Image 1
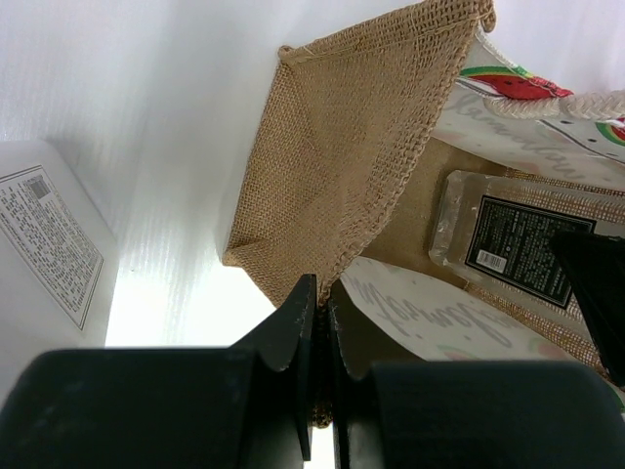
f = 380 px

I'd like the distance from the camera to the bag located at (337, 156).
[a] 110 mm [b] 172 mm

[b] 172 mm

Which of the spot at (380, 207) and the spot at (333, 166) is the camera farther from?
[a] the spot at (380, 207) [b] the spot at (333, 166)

[b] the spot at (333, 166)

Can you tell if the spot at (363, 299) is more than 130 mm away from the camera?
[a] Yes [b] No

[a] Yes

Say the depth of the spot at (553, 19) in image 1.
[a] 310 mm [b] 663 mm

[a] 310 mm

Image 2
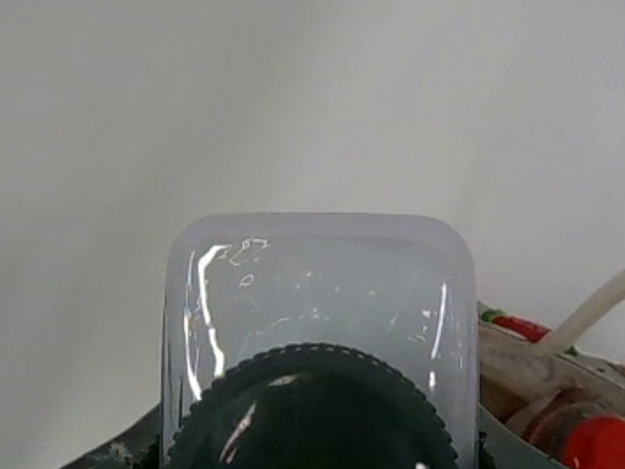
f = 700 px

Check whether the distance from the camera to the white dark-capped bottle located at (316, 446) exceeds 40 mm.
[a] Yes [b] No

[a] Yes

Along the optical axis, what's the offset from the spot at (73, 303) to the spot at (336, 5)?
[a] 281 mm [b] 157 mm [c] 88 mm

[c] 88 mm

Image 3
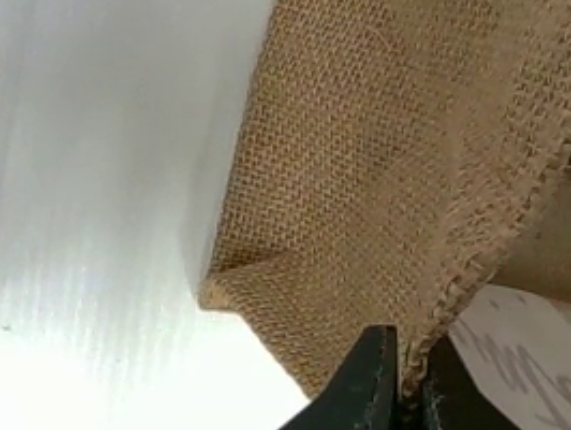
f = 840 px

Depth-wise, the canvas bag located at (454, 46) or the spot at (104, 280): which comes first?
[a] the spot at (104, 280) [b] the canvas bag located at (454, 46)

[b] the canvas bag located at (454, 46)

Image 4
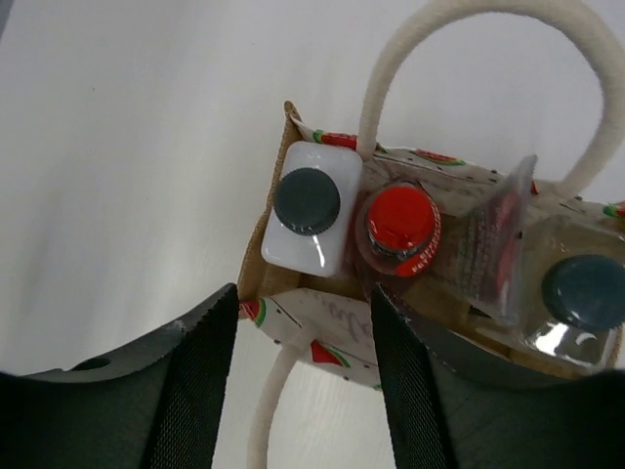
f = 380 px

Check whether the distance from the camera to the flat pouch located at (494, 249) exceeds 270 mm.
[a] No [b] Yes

[a] No

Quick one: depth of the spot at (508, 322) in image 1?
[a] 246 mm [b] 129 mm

[a] 246 mm

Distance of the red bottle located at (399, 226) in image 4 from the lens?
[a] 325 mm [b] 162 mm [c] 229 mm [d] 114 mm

[b] 162 mm

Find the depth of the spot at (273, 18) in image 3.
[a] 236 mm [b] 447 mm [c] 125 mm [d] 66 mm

[a] 236 mm

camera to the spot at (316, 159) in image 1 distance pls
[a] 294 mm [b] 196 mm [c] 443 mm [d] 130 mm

[b] 196 mm

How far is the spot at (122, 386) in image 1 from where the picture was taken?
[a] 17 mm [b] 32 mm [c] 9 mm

[b] 32 mm

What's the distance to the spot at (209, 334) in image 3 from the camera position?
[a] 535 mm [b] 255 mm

[b] 255 mm

